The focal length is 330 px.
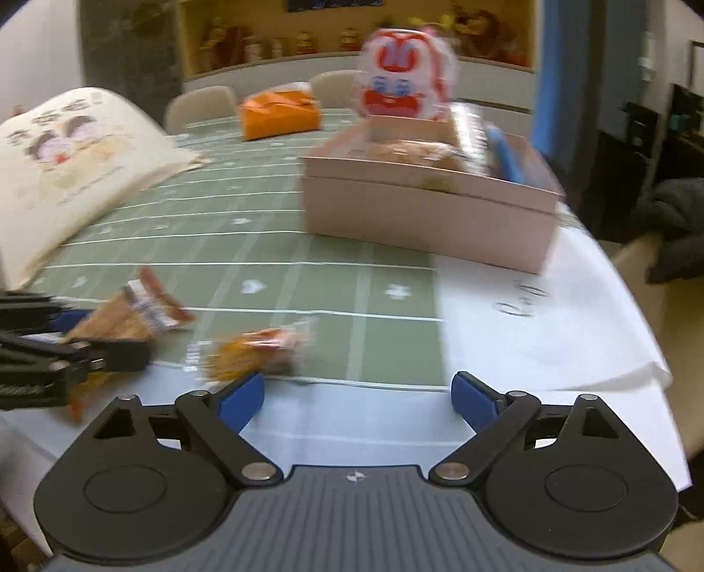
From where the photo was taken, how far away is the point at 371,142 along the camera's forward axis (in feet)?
1.207

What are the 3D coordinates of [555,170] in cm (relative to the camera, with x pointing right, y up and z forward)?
(191.3, 122.6, 256.1)

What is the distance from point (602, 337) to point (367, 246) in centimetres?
18.3

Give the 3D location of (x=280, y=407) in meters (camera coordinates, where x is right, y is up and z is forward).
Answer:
(-0.036, -0.053, 0.150)

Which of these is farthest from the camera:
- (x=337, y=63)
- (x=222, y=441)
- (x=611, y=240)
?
(x=611, y=240)

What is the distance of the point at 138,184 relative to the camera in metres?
0.388

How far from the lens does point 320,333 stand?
18.6 cm

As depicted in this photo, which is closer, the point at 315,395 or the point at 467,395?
the point at 467,395

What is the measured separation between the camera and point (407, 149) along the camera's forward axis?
23.4 cm

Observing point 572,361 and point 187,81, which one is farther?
point 187,81

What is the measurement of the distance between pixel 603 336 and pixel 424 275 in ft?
0.436

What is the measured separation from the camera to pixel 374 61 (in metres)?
0.502

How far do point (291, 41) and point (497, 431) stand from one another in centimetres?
178.6

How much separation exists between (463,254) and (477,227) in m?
0.025

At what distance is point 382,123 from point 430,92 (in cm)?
22.8

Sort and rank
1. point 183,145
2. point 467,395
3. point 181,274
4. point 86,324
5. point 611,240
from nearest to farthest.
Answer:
point 467,395 → point 86,324 → point 181,274 → point 183,145 → point 611,240

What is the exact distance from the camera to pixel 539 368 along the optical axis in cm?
16.1

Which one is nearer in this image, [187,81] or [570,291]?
[570,291]

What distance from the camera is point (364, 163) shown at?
0.215 meters

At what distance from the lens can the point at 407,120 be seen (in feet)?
1.132

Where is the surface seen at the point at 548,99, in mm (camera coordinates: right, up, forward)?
(1872, 1928, 2360)

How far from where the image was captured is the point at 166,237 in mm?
283

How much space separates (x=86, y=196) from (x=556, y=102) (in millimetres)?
3432
